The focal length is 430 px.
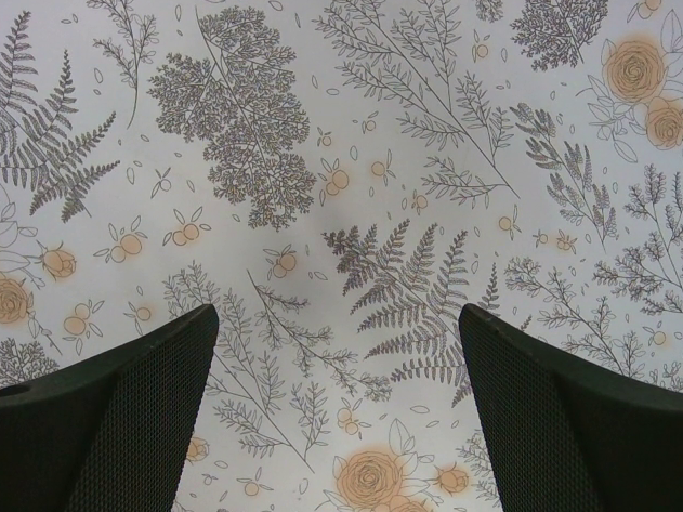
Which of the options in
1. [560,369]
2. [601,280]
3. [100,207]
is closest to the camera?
[560,369]

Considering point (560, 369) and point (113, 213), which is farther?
point (113, 213)

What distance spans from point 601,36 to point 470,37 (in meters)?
0.084

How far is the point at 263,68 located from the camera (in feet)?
0.828

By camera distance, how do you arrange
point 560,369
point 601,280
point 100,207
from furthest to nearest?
point 601,280 > point 100,207 > point 560,369

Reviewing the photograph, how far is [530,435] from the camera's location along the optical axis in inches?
3.67

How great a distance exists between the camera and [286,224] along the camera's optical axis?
0.855 feet

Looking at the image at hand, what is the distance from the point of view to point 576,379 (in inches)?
3.23

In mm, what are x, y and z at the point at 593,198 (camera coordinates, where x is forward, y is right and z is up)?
(273, 163, 37)

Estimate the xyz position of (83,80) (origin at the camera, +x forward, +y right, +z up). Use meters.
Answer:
(0.246, -0.150, 0.102)

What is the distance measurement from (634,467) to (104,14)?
1.010ft

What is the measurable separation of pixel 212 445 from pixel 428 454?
140 millimetres

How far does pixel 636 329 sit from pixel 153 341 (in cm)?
30.4

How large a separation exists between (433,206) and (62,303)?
23.5cm

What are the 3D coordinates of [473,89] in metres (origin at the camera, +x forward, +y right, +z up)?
(0.262, 0.082, 0.103)

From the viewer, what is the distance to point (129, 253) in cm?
25.5

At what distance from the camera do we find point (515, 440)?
101 mm

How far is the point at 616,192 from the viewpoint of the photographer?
0.274 meters

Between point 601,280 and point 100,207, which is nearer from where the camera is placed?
point 100,207

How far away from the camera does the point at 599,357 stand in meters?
0.282

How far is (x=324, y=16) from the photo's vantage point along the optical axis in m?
0.253

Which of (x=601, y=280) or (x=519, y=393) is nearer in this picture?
(x=519, y=393)

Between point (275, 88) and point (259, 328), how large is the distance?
5.76 inches
